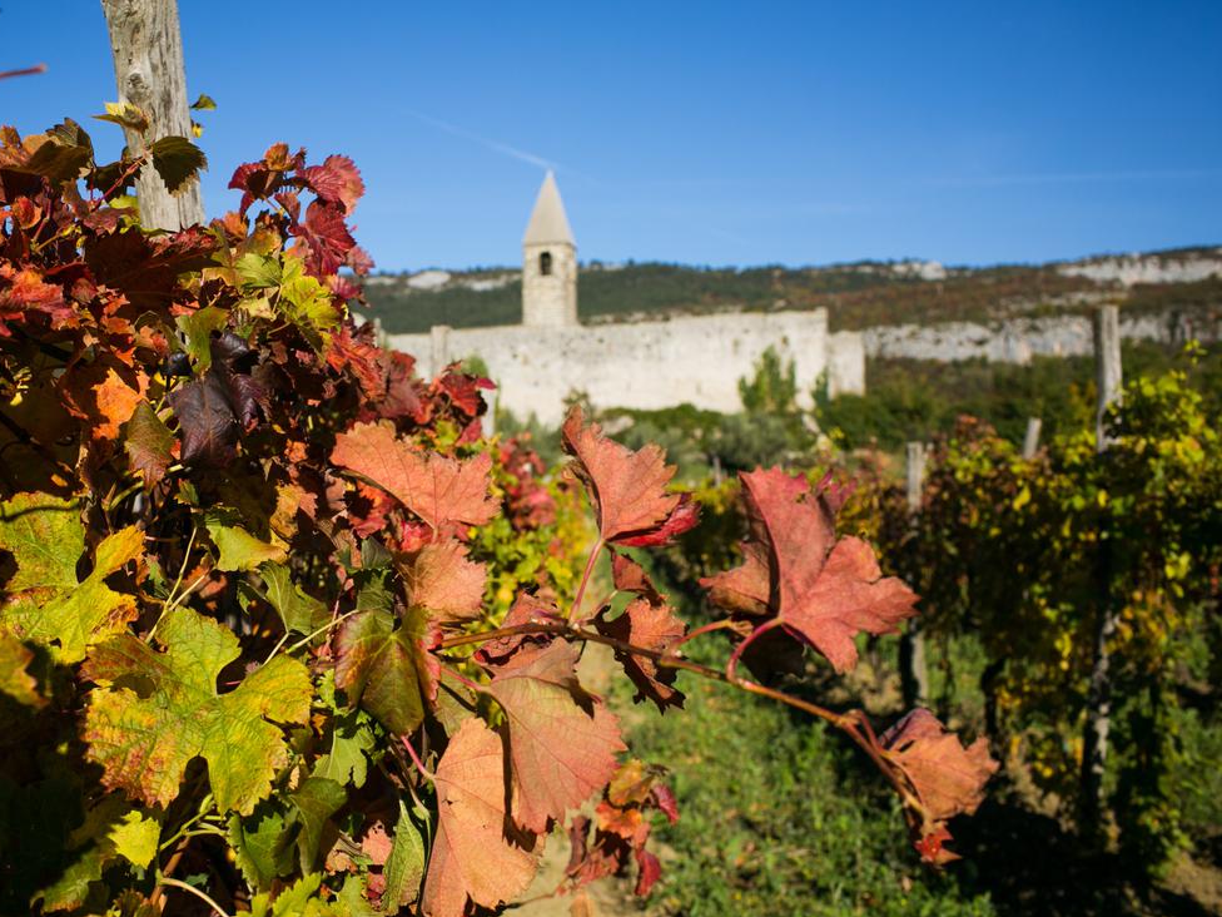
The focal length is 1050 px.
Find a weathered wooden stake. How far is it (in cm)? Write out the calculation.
Pixel: (1103, 585)
Edge pixels: (1094, 837), (1108, 306)
Apparent span = sqrt((1108 - 1094)**2 + (837 - 306)**2) = 531 px
True span ~ 177.8 cm
Distance = focal length * true span / apparent span = 1050 * 177.8 / 531 = 351.6 cm
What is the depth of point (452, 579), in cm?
82.5
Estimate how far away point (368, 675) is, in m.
0.809
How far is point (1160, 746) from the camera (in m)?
3.305
